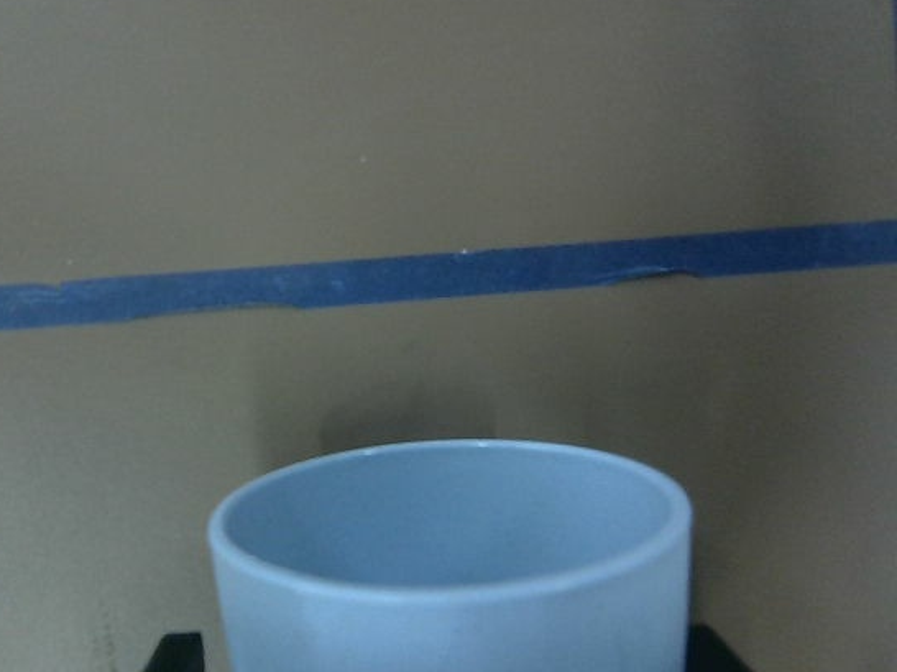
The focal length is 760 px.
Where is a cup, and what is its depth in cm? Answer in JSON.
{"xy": [439, 600], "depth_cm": 10.8}
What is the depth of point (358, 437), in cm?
17.2
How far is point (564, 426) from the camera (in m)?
0.174
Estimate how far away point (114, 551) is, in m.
0.171
